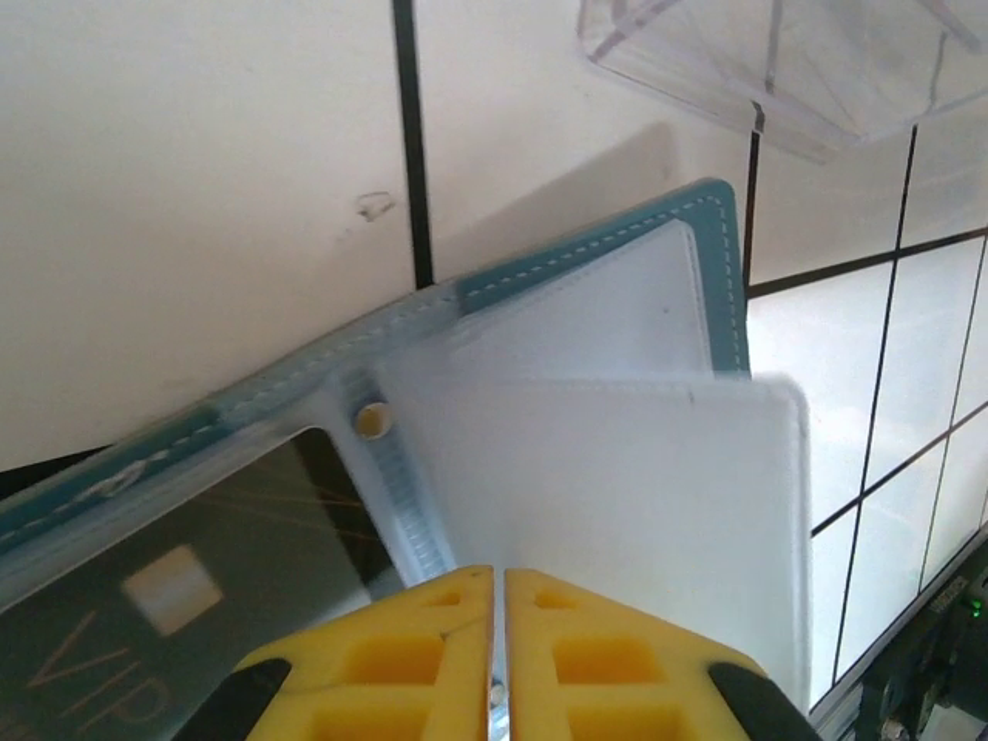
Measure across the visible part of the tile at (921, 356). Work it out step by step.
True span ≈ 9.5 cm
Edges: (903, 460), (941, 249)
Span in the image = √((941 - 903)² + (460 - 249)²) = 214 px
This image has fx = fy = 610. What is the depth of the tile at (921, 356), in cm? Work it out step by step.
Distance from the camera = focal length · true span / span in the image = 610 · 9.5 / 214 = 27.1 cm
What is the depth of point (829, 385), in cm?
21.2
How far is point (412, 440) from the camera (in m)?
0.105
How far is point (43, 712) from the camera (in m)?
0.079
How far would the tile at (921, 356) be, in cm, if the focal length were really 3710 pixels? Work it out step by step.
Distance from the camera = focal length · true span / span in the image = 3710 · 9.5 / 214 = 164.7 cm
